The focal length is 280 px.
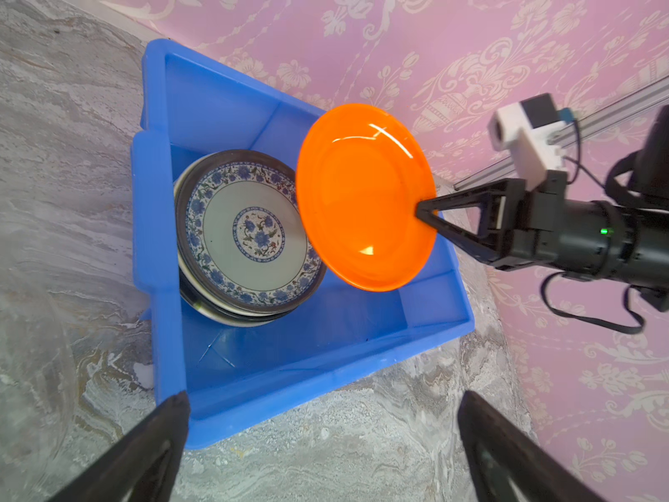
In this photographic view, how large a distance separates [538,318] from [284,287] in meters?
0.69

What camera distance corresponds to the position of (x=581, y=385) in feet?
2.06

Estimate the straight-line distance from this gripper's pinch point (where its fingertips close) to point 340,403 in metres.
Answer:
0.24

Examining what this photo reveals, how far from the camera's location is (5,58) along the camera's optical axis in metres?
0.20

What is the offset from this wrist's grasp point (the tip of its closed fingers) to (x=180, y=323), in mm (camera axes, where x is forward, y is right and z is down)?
(50, -77, -14)

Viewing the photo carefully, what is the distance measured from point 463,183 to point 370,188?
638 mm

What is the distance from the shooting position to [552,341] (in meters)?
0.67

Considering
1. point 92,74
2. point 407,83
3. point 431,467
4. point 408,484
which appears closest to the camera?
point 92,74

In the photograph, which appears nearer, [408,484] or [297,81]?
[408,484]

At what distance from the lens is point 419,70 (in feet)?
1.45

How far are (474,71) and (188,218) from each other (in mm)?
485

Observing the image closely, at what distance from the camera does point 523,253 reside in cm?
21.8

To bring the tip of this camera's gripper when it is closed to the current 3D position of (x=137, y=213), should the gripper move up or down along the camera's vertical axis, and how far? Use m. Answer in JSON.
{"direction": "up", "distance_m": 0.068}

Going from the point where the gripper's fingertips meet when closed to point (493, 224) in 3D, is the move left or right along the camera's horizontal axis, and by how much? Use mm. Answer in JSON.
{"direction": "right", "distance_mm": 143}

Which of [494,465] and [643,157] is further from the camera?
[643,157]

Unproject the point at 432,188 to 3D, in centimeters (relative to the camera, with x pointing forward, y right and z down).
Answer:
(29.5, 10.1, -6.1)

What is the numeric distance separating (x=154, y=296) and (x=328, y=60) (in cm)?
38.2

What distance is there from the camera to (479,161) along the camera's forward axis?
28.94 inches

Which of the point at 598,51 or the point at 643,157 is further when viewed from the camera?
the point at 598,51

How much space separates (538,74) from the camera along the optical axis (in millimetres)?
491

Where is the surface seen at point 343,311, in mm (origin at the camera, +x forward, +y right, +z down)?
(352, 11, 70)

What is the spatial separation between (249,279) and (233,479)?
0.487 feet

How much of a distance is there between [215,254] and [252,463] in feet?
0.55

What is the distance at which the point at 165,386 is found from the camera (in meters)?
0.13

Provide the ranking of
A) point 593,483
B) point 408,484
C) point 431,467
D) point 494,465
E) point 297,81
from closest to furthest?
point 494,465, point 408,484, point 431,467, point 297,81, point 593,483

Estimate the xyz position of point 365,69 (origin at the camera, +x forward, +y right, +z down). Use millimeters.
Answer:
(420, 45, -255)

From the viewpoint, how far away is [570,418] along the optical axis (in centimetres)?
63.7
